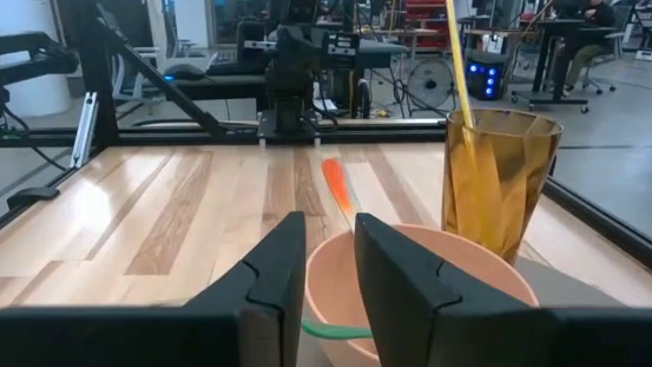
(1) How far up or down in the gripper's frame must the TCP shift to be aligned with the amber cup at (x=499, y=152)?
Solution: 3.9 cm down
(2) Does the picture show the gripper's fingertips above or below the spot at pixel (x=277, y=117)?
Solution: below
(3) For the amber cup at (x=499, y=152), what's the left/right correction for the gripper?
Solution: 14.6 cm right
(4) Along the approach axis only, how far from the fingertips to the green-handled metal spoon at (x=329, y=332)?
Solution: 7.4 cm
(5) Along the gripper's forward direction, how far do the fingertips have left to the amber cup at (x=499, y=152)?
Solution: 18.0 cm
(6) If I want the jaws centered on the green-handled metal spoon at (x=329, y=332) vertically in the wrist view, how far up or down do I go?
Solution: 11.0 cm down
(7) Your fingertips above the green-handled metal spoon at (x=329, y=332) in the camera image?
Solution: yes
